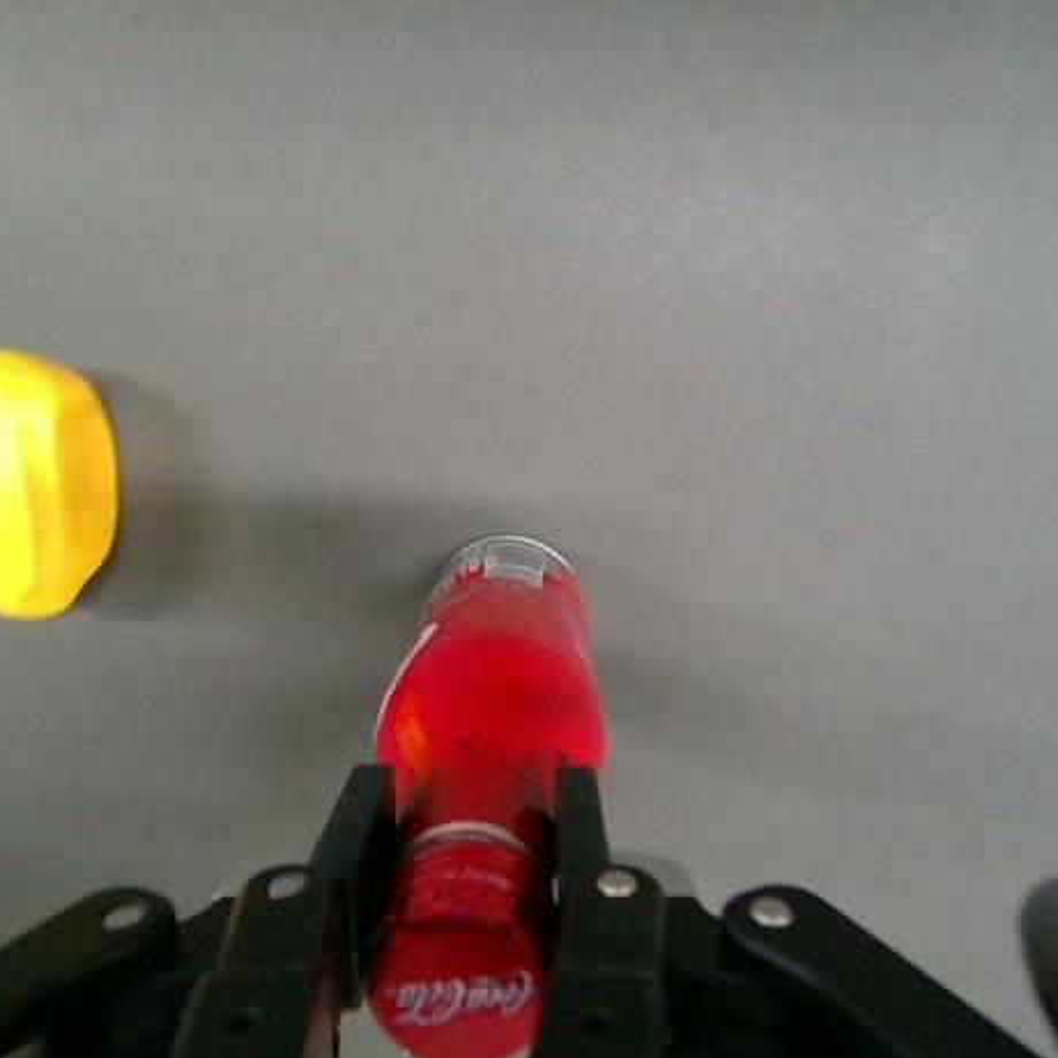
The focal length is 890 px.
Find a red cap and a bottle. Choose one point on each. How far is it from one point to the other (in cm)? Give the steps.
Red cap: pixel (456, 964), depth ≈ 11.2 cm
Bottle: pixel (493, 704), depth ≈ 16.5 cm
Difference across the image ≈ 2.2 cm
Depth difference = 16.5 − 11.2 = 5.3 cm
Straight-line distance = √(difference across the image² + depth difference²) = √(2.2² + 5.3²) = 5.7 cm
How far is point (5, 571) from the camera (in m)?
0.253
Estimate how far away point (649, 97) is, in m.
0.263
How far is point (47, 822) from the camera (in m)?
0.309
